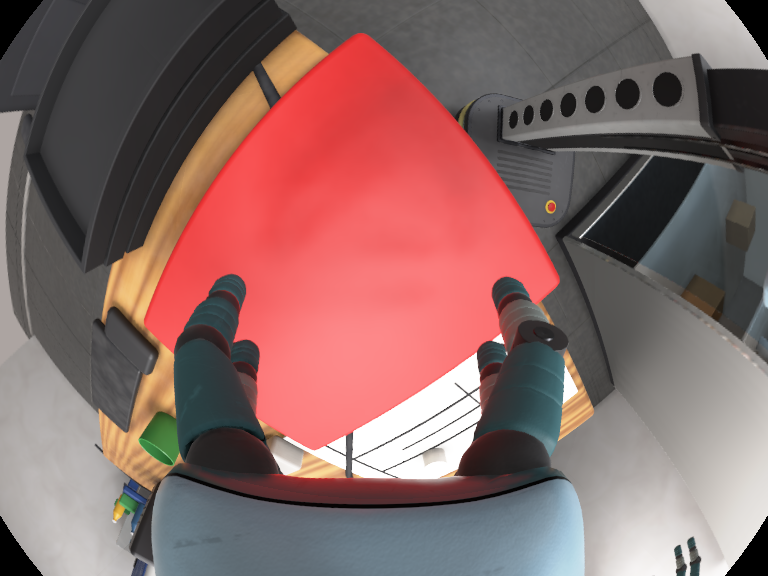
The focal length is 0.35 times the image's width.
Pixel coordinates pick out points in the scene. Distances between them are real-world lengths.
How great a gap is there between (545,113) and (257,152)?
2.059 ft

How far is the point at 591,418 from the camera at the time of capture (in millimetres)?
1669

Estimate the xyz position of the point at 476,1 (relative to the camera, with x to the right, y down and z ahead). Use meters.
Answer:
(0.397, -1.229, 0.626)

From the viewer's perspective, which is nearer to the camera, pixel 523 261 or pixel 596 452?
pixel 523 261

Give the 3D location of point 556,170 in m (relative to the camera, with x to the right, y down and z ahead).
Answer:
(0.596, -0.406, 0.734)

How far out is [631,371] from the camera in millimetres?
1030

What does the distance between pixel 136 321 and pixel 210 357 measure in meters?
0.46

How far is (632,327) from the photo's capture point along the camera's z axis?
2.627 feet

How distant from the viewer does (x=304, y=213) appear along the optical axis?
17.2cm

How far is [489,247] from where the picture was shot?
0.613 feet

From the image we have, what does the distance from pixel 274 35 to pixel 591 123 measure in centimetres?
51.2

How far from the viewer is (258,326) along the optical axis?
0.21 meters

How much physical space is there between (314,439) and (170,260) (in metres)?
0.24

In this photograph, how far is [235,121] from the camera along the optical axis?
0.721ft

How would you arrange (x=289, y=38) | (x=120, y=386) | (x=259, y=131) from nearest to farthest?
(x=259, y=131), (x=289, y=38), (x=120, y=386)

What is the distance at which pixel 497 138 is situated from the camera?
693 mm

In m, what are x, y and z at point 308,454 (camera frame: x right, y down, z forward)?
(-0.150, 0.331, 0.450)

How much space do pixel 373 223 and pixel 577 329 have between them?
1.67 meters

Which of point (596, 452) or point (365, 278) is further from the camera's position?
point (596, 452)

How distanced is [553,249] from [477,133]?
0.73 meters

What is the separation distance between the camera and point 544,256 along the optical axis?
191mm

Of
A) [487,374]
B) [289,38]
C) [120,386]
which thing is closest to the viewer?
[487,374]

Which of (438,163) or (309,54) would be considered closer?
(438,163)
